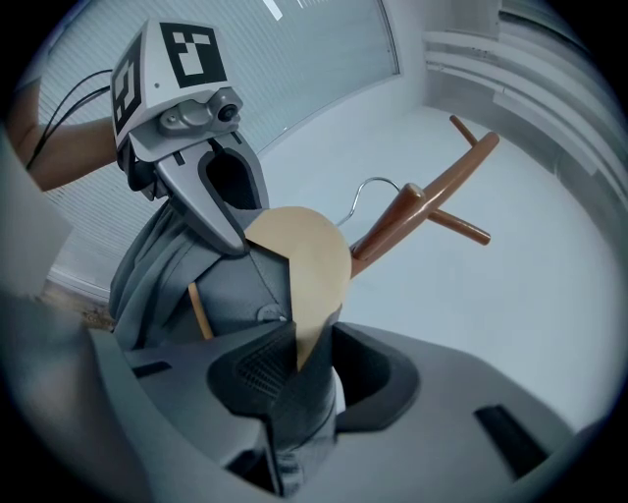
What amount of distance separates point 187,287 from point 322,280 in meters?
0.12

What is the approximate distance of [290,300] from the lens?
10.9 cm

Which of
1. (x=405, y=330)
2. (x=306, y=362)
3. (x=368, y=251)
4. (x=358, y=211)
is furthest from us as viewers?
(x=358, y=211)

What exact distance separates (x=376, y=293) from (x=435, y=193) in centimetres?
37.9

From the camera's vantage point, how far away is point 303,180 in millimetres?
704

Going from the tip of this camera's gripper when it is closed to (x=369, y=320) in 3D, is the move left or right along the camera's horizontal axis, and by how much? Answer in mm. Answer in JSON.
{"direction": "right", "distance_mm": 181}

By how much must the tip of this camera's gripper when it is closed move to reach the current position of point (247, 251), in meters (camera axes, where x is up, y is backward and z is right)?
(0.052, -0.014, -0.050)

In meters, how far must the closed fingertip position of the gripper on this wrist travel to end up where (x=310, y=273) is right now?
0.04

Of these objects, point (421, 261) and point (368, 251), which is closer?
point (368, 251)

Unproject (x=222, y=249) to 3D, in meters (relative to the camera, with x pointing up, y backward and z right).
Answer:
(0.001, -0.103, -0.071)

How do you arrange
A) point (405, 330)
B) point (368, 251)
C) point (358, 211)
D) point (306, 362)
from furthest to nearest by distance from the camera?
point (358, 211)
point (405, 330)
point (368, 251)
point (306, 362)

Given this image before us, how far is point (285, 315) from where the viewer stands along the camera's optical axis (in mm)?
107

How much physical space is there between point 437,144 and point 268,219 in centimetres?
100.1

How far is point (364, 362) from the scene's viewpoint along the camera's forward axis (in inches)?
2.40

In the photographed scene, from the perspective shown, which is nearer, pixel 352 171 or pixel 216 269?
pixel 216 269

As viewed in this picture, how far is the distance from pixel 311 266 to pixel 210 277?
9.4 centimetres

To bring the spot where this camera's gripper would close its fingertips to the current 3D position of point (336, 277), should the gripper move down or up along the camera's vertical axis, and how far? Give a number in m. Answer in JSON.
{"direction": "up", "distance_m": 0.033}

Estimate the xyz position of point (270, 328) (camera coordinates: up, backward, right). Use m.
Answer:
(-0.048, -0.083, -0.027)

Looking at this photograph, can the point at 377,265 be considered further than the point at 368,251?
Yes

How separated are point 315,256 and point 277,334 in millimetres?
60

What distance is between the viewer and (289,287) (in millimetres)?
112

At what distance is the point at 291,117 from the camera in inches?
22.07

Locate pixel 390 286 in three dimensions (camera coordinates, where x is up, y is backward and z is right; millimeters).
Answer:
(-118, -444, 244)

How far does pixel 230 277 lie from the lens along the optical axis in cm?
11.9

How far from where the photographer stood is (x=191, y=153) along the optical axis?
81 mm

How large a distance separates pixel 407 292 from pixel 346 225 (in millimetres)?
336

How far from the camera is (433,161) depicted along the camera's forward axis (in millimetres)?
543
